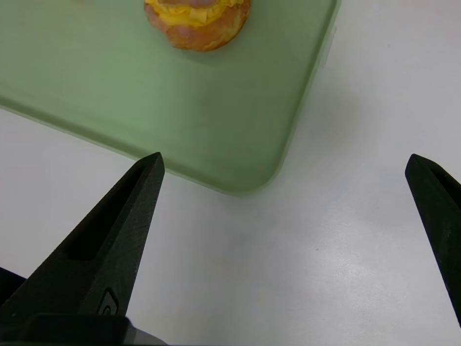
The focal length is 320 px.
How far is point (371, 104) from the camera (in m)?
0.230
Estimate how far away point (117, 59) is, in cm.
25.2
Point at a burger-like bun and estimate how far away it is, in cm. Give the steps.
Pixel: (200, 37)
Edges: (152, 25), (243, 25)
Size in the image = 243 − 152 = 91 px
Actual size ≈ 6.1 cm
Depth = focal length × actual size ÷ size in the image = 320 × 6.1 ÷ 91 = 21.5 cm
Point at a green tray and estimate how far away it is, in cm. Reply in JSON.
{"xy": [69, 62], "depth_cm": 25.8}
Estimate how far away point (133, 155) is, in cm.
25.7
